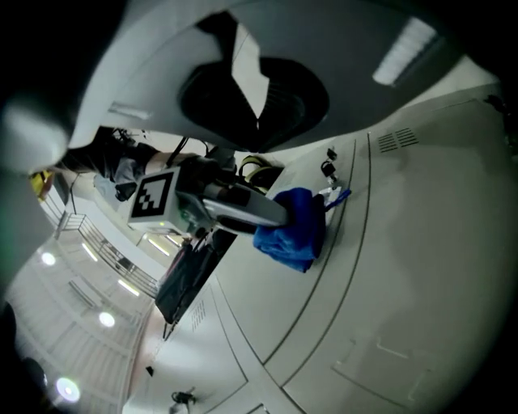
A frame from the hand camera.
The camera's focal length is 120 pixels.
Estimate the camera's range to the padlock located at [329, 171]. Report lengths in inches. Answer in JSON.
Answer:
{"result_in": 7.5}
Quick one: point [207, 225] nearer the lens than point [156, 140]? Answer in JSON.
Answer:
{"result": true}
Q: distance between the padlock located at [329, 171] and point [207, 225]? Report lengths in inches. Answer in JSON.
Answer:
{"result_in": 8.7}
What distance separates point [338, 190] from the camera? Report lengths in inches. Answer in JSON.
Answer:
{"result_in": 6.8}
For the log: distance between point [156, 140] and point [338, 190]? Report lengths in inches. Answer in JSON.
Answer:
{"result_in": 68.2}
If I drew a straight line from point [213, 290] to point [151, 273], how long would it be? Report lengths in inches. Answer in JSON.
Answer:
{"result_in": 186.1}
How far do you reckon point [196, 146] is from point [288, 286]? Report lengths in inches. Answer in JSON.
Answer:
{"result_in": 36.7}
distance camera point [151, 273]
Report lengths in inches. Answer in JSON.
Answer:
{"result_in": 115.9}
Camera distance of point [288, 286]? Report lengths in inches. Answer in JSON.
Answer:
{"result_in": 5.2}
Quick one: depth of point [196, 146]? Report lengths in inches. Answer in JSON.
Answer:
{"result_in": 29.5}
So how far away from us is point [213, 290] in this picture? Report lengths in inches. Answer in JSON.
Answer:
{"result_in": 9.8}
